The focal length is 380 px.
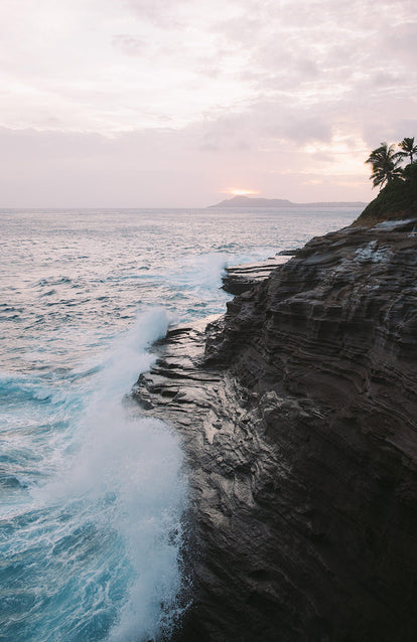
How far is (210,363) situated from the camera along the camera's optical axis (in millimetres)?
14242

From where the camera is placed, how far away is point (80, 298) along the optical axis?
32125 millimetres

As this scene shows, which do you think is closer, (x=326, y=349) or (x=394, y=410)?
(x=394, y=410)

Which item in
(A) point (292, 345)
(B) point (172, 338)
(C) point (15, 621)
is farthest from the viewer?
(B) point (172, 338)

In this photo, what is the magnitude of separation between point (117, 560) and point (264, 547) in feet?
10.9

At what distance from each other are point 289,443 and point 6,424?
10.7 m

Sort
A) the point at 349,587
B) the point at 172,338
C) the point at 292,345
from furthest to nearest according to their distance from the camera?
1. the point at 172,338
2. the point at 292,345
3. the point at 349,587

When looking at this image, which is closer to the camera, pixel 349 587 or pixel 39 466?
pixel 349 587

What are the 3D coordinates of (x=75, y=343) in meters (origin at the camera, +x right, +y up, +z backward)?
(-7.55, -1.28, -21.61)

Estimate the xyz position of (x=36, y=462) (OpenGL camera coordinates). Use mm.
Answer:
(-5233, -4312, -11633)

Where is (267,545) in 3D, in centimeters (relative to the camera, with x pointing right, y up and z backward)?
(110, -420, -712)

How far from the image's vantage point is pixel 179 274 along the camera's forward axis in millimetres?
40750

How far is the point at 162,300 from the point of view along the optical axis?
30.1 meters

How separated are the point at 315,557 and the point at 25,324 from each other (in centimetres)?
2352

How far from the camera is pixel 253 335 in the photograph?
13477mm

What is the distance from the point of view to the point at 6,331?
23.7m

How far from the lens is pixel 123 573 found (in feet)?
26.0

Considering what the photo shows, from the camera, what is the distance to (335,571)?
632 cm

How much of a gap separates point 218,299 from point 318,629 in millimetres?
24389

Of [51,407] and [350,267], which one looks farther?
[51,407]

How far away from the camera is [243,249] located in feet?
192

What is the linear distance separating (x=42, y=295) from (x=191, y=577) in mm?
30347

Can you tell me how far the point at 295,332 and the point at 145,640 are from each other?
758 cm
